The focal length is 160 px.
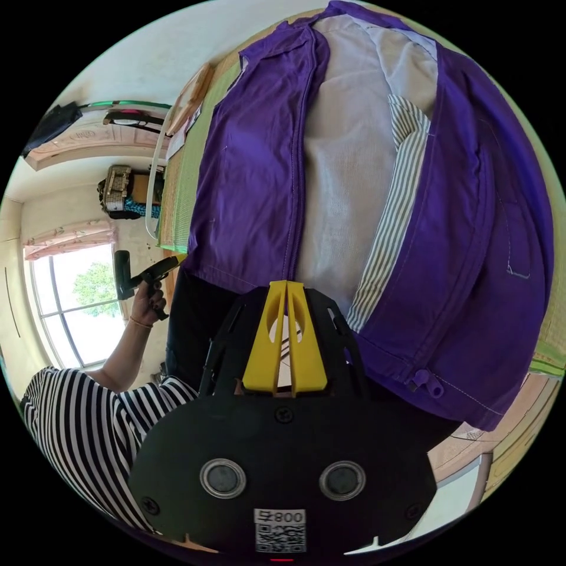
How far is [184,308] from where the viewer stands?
0.357m

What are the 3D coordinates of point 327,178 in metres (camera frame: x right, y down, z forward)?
(0.046, -0.116, 0.151)

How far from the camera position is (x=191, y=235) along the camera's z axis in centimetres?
34.4

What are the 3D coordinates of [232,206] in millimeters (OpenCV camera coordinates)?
(-95, -147, 271)

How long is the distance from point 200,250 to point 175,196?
417 millimetres

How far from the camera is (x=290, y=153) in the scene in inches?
6.74

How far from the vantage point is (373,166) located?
12.0cm

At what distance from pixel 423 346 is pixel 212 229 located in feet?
1.274

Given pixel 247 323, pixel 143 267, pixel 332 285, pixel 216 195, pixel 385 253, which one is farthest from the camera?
pixel 143 267

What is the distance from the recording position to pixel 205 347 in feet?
1.109

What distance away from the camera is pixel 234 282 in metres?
0.290

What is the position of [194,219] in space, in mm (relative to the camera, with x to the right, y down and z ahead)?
(-211, -157, 333)

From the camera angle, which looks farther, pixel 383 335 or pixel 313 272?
pixel 313 272

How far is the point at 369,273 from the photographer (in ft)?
0.455

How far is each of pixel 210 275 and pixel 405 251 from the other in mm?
349

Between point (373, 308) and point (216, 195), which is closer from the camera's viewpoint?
point (373, 308)

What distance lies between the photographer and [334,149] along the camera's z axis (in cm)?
13.9

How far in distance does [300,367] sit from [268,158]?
264mm

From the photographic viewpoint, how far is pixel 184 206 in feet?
1.500

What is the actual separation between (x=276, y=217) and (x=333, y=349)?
187mm

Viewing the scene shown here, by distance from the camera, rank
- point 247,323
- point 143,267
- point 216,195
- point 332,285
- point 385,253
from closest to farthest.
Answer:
point 247,323 < point 385,253 < point 332,285 < point 216,195 < point 143,267

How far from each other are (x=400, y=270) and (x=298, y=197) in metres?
0.137

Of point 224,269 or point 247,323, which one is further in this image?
point 224,269
